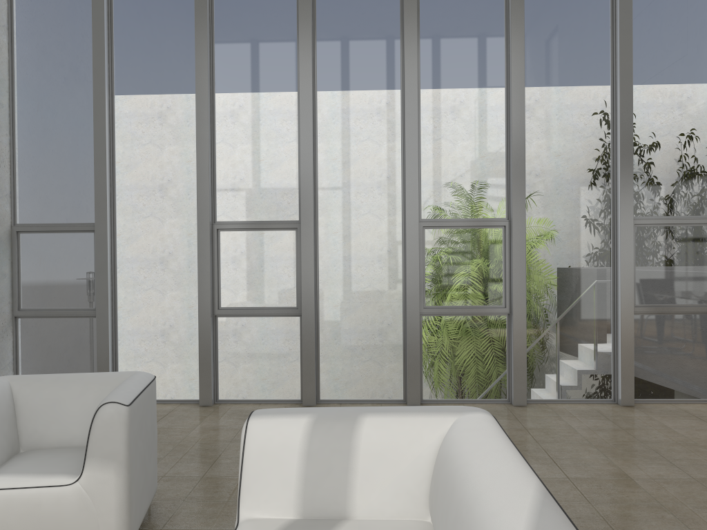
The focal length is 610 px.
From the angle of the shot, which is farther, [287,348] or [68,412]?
[287,348]

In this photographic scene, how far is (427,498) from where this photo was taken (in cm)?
216

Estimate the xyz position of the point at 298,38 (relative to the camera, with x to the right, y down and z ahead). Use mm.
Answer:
(-487, -2005, 5430)

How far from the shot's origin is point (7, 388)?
2969 mm

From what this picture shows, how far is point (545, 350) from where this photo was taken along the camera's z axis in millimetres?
5382

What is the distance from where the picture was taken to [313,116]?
5361 mm

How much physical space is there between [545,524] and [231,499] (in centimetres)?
235

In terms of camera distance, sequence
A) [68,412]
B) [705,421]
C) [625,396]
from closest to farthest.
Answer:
[68,412], [705,421], [625,396]

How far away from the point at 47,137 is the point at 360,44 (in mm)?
2937

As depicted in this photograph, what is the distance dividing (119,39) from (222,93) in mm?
1052

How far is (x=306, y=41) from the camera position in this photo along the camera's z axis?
5.31m

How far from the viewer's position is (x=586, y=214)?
5.35 m

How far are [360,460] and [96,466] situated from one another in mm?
1149

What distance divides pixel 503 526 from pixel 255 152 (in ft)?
15.0

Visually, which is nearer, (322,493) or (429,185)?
(322,493)

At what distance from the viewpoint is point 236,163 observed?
547cm

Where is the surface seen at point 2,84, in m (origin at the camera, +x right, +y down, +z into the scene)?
(-3.10, -1.59, 5.40)

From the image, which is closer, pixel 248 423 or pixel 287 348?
pixel 248 423

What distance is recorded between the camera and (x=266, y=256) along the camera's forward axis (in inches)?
215

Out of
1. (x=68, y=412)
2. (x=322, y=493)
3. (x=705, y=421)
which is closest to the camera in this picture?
(x=322, y=493)

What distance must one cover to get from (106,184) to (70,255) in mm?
748

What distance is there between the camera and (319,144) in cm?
544

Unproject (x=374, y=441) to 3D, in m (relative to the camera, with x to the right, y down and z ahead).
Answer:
(0.08, 0.64, 2.21)
